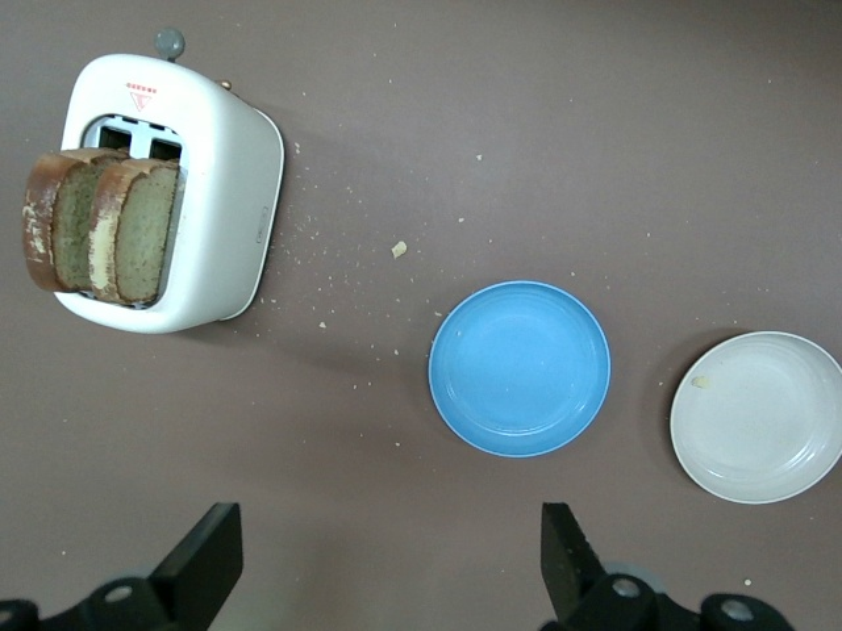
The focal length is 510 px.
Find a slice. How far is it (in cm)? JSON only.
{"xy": [136, 191], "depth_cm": 35.2}
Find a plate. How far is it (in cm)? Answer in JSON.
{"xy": [519, 355], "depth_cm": 57.3}
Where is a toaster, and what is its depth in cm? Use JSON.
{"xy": [150, 105], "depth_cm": 39.5}
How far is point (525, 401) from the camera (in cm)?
58.1
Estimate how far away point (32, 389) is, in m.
0.600
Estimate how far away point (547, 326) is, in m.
0.566
